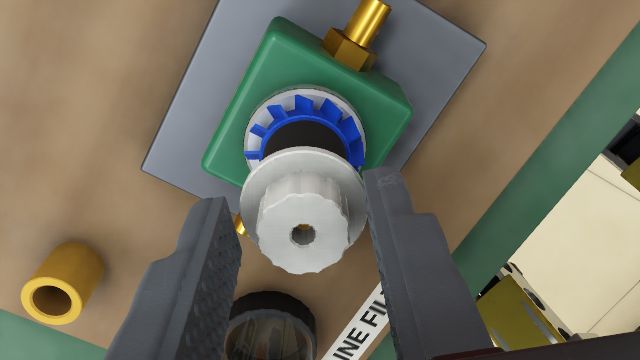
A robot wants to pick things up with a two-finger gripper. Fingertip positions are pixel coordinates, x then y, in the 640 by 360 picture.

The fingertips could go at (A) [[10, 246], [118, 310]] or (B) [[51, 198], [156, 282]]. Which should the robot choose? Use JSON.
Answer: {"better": "A", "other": "slips"}

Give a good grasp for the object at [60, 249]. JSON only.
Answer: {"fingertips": [[26, 247], [115, 295]]}

